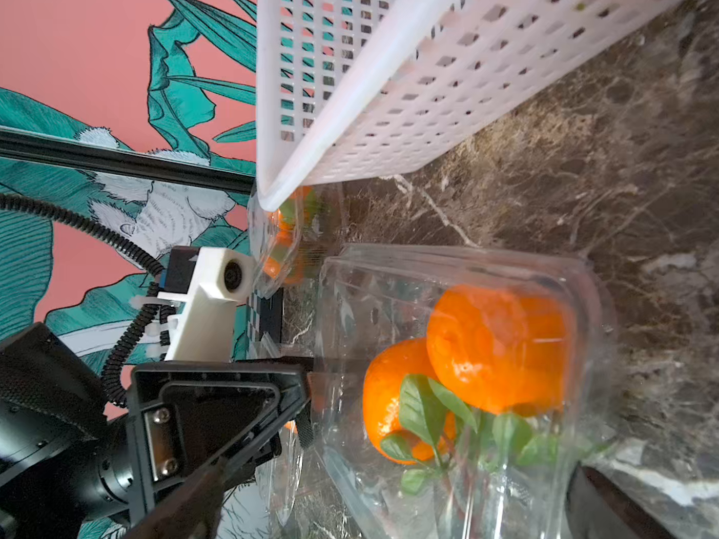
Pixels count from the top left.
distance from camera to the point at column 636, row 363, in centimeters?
12.2 cm
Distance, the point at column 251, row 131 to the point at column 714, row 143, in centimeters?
63.1 cm
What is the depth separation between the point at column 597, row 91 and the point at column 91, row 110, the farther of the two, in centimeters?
43.9 cm
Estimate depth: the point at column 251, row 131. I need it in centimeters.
63.0 cm
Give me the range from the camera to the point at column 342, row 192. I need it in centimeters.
38.4 cm
